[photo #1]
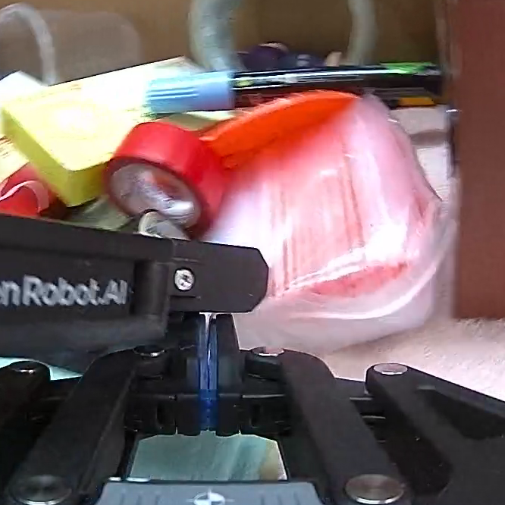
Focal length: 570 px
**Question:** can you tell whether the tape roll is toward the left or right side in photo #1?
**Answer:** left

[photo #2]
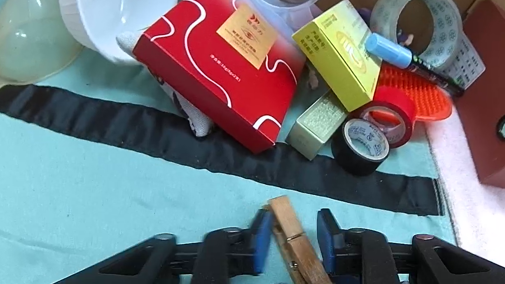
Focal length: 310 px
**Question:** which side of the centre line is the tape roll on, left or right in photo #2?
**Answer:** right

